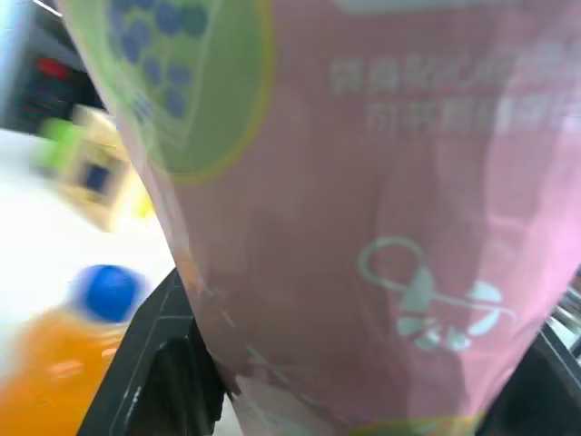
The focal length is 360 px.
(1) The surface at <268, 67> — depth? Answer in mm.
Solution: roughly 41 mm
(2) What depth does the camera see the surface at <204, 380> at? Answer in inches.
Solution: roughly 2.5 in
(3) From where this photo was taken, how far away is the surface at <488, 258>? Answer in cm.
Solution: roughly 4.4 cm
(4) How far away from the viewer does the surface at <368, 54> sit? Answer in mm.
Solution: roughly 40 mm
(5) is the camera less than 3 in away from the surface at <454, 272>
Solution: yes
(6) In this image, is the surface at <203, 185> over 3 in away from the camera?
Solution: no
